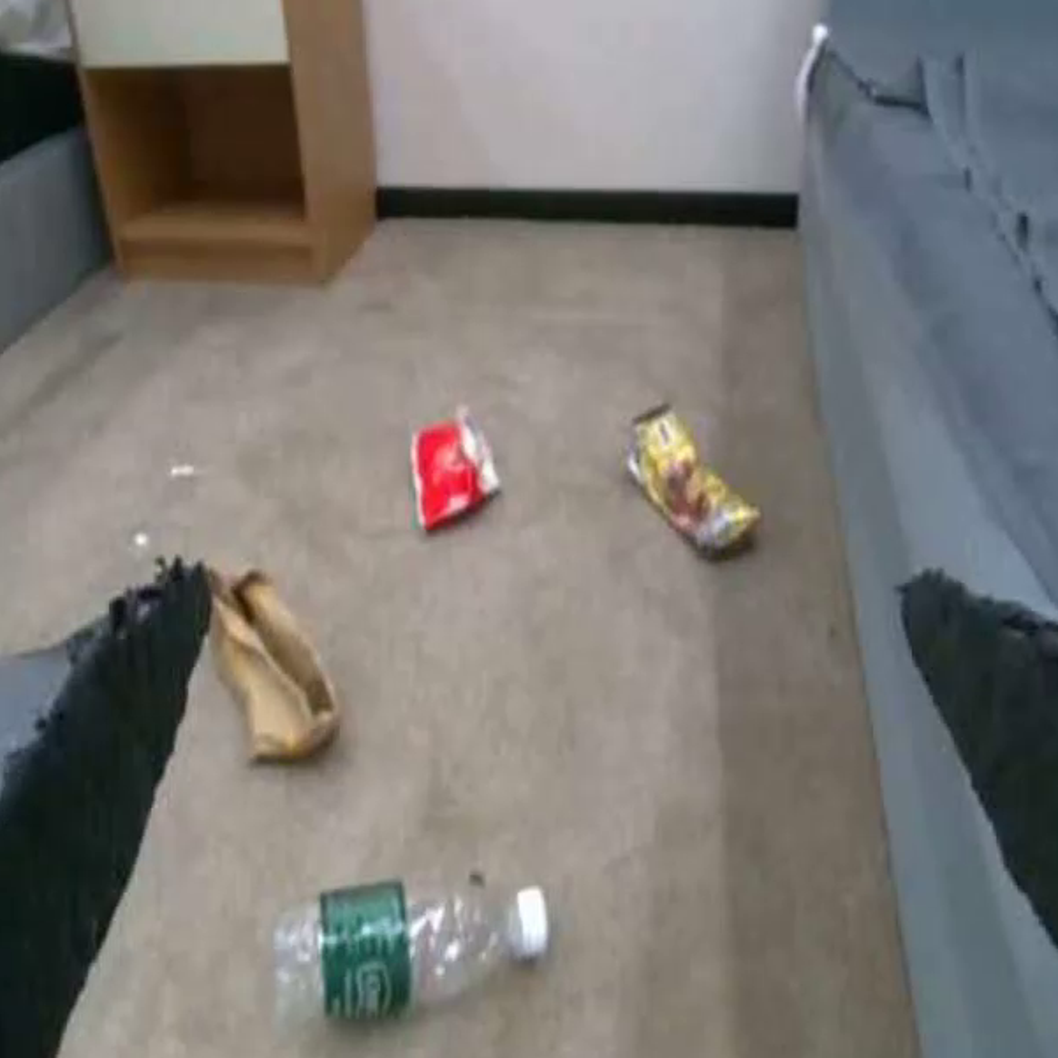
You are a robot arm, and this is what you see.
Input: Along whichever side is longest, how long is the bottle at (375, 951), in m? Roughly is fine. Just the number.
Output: 0.18
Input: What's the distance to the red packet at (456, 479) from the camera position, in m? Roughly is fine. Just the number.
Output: 0.98
